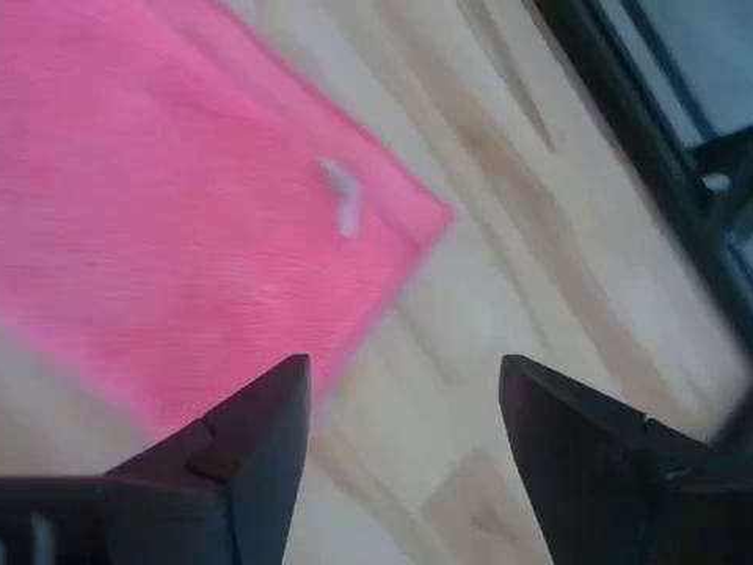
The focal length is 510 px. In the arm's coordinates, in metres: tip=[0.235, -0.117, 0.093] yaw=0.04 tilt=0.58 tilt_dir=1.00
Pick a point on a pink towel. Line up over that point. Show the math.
Pink towel: at (96, 143)
Spot straight below the gripper: (290, 355)
Offset right in the image ≈ -0.079 m
Offset up in the image ≈ 0.082 m
Image right, in the arm's axes = (cos(yaw), sin(yaw)) = (cos(0.04), sin(0.04)) = (0.999, 0.040)
Image up, in the arm's axes = (-sin(yaw), cos(yaw)) = (-0.040, 0.999)
Move = offset right · image right + offset up · image up = -0.079 · (0.999, 0.040) + 0.082 · (-0.040, 0.999) = (-0.082, 0.079) m
New position = tip + move = (0.235, -0.117) + (-0.082, 0.079) = (0.153, -0.038) m
Distance to move = √((-0.082)² + 0.079²) = 0.114 m
Lined up before moving (within 0.02 m)? 0.114 ≥ 0.02, so no
